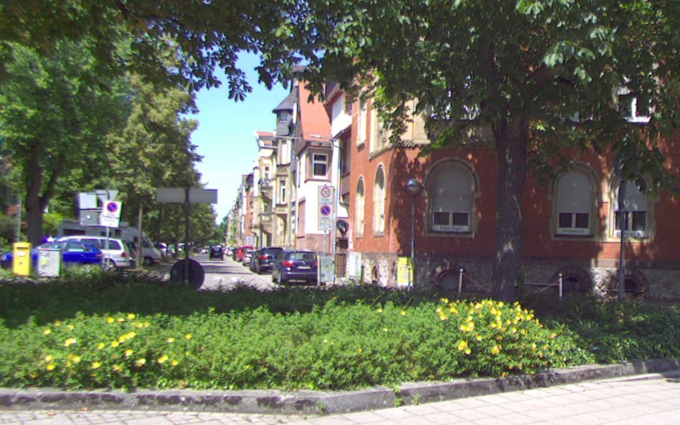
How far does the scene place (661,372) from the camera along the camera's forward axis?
26.0 ft

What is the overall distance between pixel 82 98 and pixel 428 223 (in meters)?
25.1

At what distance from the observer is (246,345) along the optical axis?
5978 mm

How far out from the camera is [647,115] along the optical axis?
385 inches

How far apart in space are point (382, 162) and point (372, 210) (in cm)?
238

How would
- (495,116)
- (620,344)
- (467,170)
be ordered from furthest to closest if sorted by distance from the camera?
1. (467,170)
2. (495,116)
3. (620,344)

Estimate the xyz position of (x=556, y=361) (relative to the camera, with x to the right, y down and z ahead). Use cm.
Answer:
(242, 160, 737)

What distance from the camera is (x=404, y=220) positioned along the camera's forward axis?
987 inches

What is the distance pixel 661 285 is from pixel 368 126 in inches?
560

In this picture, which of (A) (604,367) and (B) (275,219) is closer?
(A) (604,367)

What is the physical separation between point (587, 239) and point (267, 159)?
60.0m

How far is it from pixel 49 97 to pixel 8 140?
3.37 metres

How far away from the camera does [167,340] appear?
618cm

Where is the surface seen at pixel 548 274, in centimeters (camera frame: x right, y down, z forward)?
(757, 213, 2405)

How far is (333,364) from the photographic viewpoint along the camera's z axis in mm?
5902

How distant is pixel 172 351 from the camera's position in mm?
6142

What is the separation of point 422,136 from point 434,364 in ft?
63.4

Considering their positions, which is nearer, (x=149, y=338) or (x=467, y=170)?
(x=149, y=338)

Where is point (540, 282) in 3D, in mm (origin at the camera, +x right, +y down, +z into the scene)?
(7247, 2423, 24019)

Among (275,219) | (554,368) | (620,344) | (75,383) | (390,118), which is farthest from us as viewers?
(275,219)

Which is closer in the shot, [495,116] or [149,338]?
[149,338]

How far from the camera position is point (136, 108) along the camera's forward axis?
1540 inches

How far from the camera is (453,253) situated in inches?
970
